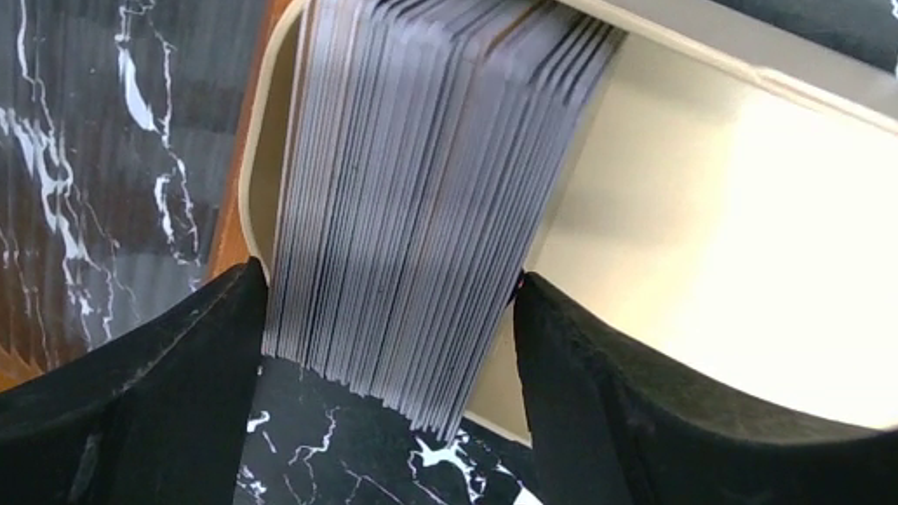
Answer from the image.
(1) Say whether the arm needs to shift left or right to align with the tan dish @ (757, 213).
Solution: right
(2) Give the along-axis distance from the fingertip plane to the tan dish @ (757, 213). Give it in centimeters.
Solution: 1.6
